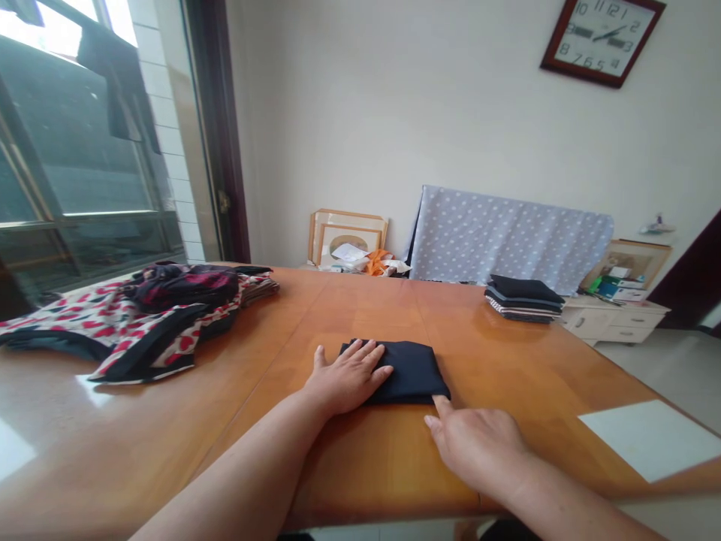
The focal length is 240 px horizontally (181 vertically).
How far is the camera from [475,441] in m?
0.234

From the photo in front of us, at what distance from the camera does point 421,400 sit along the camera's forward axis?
34.4 cm

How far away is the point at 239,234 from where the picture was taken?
5.040 ft

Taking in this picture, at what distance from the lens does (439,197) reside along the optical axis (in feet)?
4.206

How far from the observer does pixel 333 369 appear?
1.256 feet

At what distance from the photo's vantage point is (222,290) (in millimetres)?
593

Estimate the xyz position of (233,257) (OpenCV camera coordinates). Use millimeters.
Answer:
(-709, -97, 1583)

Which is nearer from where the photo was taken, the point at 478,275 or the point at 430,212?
the point at 430,212

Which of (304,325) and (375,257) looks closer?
(304,325)

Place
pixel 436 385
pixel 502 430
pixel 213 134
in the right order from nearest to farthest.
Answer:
pixel 502 430
pixel 436 385
pixel 213 134

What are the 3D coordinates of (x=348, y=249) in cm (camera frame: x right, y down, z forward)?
(-6.4, -17.8, 162.9)

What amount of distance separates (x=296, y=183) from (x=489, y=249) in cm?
135.9

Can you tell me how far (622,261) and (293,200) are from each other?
123.45 inches

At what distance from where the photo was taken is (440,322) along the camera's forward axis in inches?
24.30

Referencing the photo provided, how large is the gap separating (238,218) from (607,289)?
267.8 centimetres

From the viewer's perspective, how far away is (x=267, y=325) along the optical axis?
1.899 feet

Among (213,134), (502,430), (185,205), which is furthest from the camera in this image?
(185,205)

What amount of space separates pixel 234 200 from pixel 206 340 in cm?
118.8

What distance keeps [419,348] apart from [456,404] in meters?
0.130

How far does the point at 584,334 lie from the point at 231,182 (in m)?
2.648

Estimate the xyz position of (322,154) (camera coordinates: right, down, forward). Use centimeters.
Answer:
(-21.4, -95.1, 159.7)

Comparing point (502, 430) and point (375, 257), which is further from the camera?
point (375, 257)

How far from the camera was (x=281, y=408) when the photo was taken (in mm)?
291
